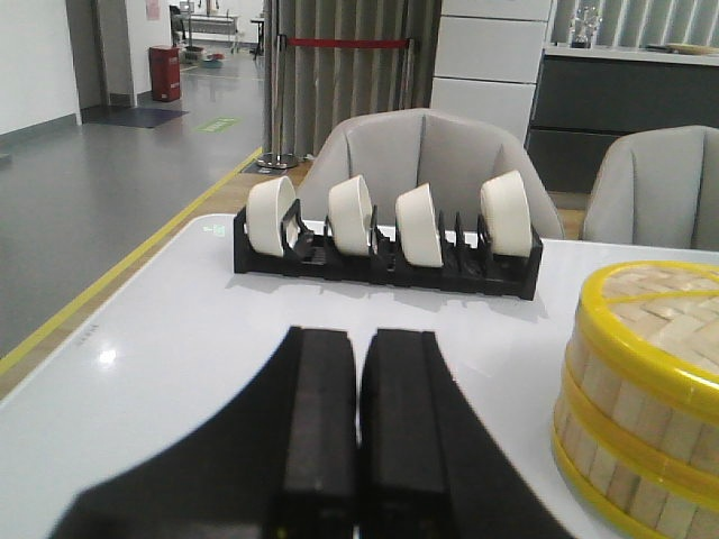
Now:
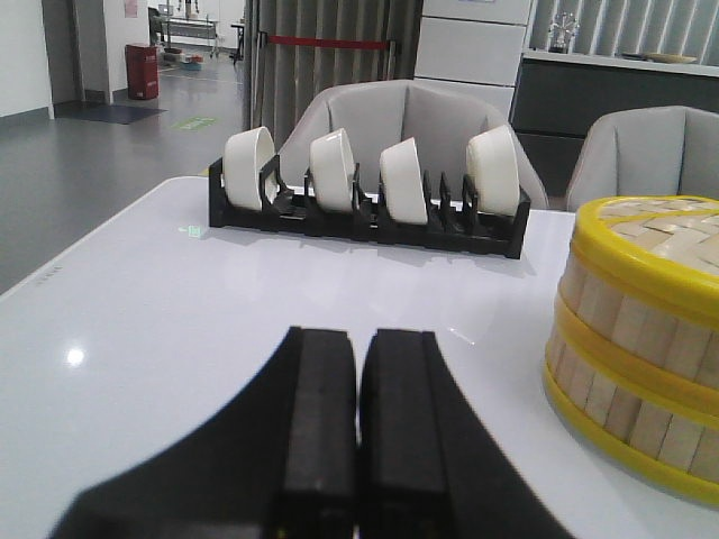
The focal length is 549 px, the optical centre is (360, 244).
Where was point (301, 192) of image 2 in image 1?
[321, 233]
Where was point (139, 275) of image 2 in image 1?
[172, 331]
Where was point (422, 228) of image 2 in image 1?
[438, 271]
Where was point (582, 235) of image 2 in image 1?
[584, 314]
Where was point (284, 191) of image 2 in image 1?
[305, 233]
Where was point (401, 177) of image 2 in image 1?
[416, 225]
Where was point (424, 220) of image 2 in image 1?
[439, 263]
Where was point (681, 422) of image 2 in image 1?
[675, 501]
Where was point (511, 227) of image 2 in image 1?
[525, 269]
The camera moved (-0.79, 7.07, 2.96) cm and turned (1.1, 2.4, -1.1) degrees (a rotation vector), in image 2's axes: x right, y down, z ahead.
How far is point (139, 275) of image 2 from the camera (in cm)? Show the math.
Same point in image 1: (172, 331)
Lens distortion: small
Without the rotation = (172, 331) rotated by (-1.1, -2.4, 1.1) degrees = (143, 339)
Disparity in y = 339 - 275 = 64 px
Pixels from centre = 339 - 244 = 95 px
Depth = (focal length * move down - pixels from centre * move ahead) / disparity = (549 * 7.07 - 95 * 2.96) / 64 = (3881.43 - 281.2) / 64 = 3600.23 / 64 = 56.3 cm
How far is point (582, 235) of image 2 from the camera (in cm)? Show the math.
Same point in image 1: (584, 314)
Lens distortion: small
Without the rotation = (584, 314) rotated by (-1.1, -2.4, 1.1) degrees = (557, 328)
Disparity in y = 328 - 235 = 93 px
Pixels from centre = 328 - 244 = 84 px
Depth = (focal length * move down - pixels from centre * move ahead) / disparity = (549 * 7.07 - 84 * 2.96) / 93 = (3881.43 - 248.64) / 93 = 3632.79 / 93 = 39.1 cm
